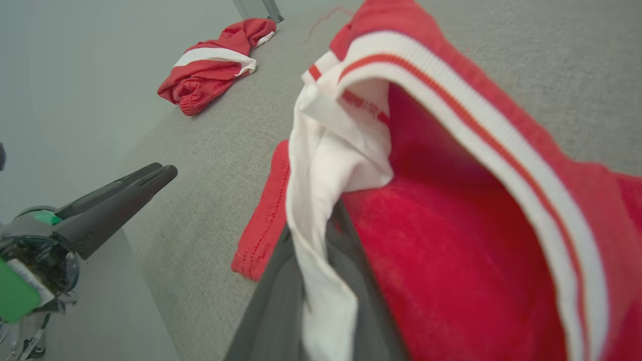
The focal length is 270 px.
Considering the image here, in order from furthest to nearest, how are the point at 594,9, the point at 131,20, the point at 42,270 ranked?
1. the point at 131,20
2. the point at 594,9
3. the point at 42,270

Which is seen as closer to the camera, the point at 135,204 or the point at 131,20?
the point at 135,204

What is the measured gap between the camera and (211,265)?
7.45 inches

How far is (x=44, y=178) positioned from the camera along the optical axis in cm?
62.6

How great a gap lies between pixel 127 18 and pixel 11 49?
0.256 m

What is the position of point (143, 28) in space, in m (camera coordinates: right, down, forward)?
(-0.474, -0.408, 0.687)

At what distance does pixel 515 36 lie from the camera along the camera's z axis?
0.645 ft

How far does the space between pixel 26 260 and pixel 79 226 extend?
3.1 cm

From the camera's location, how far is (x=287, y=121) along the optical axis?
248mm

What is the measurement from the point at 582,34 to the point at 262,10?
37.94 inches

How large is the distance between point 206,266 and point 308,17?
1.351 ft

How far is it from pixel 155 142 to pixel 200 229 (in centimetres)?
22.7

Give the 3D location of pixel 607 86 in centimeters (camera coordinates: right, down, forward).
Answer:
(15.1, -5.0, 14.2)

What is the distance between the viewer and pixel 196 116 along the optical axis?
0.359m

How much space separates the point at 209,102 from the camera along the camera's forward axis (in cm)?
35.8

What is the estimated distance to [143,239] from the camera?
0.252m

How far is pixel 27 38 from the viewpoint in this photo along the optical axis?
1.745 feet

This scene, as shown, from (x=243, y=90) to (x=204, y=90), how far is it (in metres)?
0.050

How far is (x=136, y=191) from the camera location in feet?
0.576

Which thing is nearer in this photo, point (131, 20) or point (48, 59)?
point (48, 59)

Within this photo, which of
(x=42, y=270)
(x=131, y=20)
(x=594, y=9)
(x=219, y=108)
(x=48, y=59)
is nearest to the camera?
(x=42, y=270)

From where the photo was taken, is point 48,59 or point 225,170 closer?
point 225,170

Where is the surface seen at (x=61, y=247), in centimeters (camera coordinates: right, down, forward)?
(-15.3, 4.0, 14.9)
